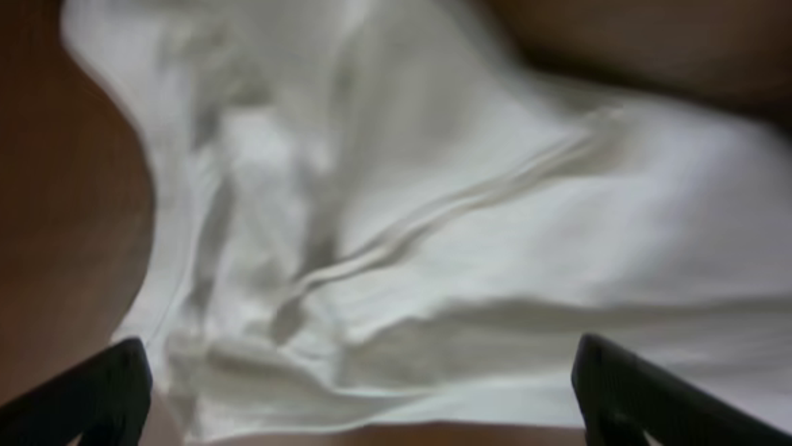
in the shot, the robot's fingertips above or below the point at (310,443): Above.
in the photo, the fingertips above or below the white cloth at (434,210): Below.
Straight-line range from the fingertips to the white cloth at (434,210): 107 mm.
